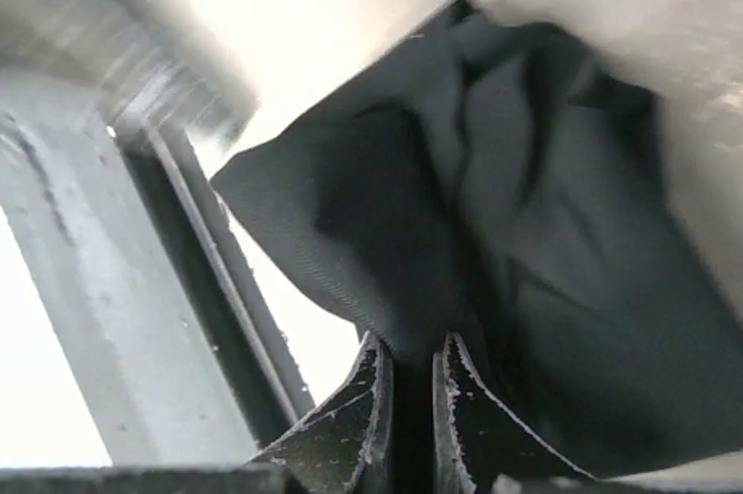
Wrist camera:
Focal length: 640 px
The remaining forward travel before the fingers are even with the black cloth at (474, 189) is 2cm.
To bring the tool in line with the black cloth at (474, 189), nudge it right.
